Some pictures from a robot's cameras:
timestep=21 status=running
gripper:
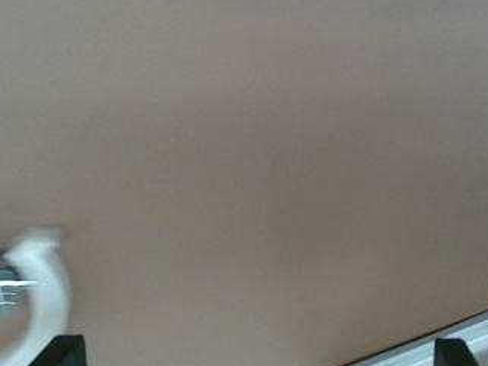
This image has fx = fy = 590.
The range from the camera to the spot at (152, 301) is 56.4 centimeters.
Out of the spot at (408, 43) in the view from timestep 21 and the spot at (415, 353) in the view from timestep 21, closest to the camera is the spot at (408, 43) in the view from timestep 21.
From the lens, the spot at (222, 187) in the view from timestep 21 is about 52.7 centimeters away.
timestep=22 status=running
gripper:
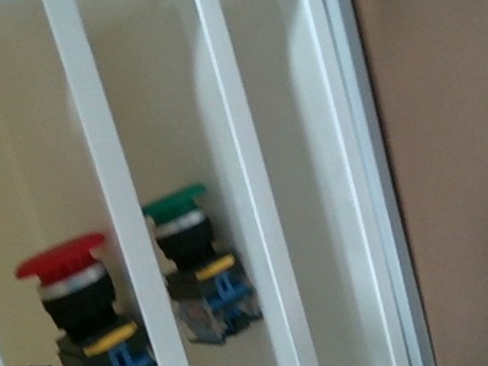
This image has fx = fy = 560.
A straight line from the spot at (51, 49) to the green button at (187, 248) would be 11.9 centimeters long.
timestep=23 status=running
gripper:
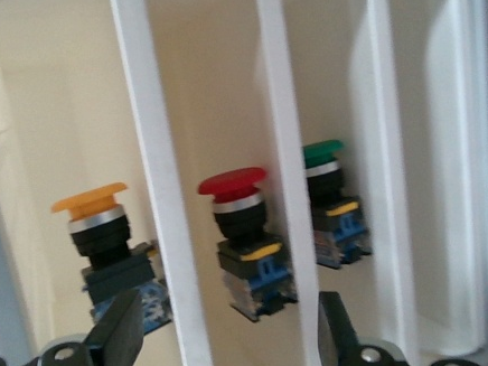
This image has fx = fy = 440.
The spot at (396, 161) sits 24.2 centimeters from the camera.
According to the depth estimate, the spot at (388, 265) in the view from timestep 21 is 59.5 centimeters from the camera.
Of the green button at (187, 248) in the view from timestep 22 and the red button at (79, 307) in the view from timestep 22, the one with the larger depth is the green button.
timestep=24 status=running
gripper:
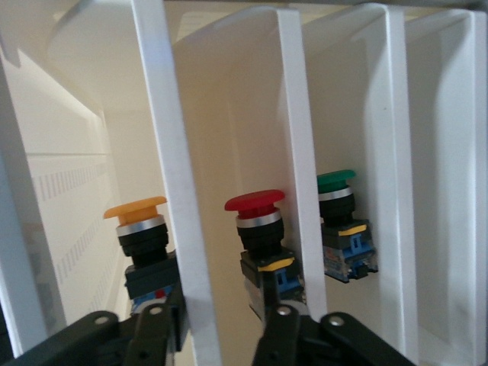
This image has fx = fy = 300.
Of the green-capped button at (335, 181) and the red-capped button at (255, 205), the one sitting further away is the green-capped button.
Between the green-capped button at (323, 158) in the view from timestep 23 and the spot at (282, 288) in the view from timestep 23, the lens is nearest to the spot at (282, 288) in the view from timestep 23.
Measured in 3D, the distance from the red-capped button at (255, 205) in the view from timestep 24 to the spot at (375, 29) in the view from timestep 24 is 12.7 centimeters.
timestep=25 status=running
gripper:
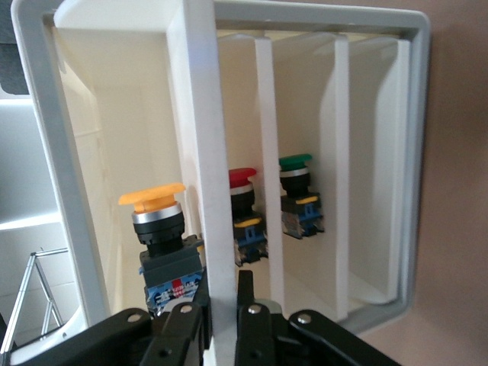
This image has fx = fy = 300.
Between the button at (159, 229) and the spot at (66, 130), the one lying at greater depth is the button at (159, 229).
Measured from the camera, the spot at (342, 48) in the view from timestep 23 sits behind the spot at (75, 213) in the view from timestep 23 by 3.4 centimeters.
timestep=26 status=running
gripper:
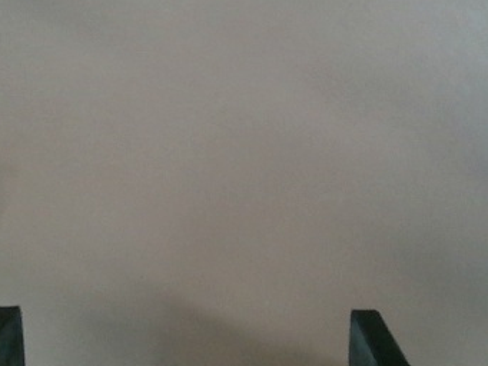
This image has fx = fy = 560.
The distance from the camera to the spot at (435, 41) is 40.8 centimeters.
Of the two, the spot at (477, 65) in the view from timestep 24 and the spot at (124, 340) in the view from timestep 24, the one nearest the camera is the spot at (124, 340) in the view from timestep 24.
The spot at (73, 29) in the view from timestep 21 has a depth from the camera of 45.1 centimeters.
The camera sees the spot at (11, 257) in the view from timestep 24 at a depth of 11.1 centimeters.
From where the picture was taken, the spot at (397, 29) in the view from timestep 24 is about 16.6 centimeters away.
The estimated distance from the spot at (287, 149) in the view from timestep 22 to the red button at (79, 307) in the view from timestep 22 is 15.2 centimeters.
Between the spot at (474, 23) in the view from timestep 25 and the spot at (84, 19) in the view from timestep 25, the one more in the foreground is the spot at (84, 19) in the view from timestep 25.
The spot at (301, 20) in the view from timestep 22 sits 29.2 centimeters from the camera.
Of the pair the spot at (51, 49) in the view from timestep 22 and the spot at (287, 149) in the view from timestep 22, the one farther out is the spot at (287, 149) in the view from timestep 22.
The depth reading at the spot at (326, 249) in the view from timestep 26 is 48.4 centimeters.
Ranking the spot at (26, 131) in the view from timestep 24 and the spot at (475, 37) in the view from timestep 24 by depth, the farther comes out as the spot at (475, 37) in the view from timestep 24.
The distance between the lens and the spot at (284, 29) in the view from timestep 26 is 41.0 centimeters.
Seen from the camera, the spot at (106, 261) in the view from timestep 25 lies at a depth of 21.6 centimeters.
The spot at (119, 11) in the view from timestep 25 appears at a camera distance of 14.7 centimeters.
